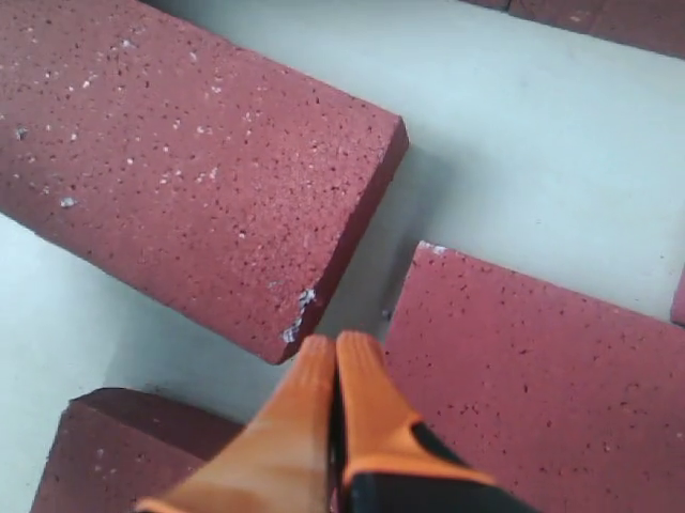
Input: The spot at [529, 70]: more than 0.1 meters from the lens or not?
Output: Yes
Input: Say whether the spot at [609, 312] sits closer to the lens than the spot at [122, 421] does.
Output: Yes
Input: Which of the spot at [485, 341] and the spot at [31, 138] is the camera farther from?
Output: The spot at [31, 138]
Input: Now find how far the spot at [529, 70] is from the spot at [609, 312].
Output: 0.124 meters
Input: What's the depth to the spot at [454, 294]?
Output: 0.210 meters
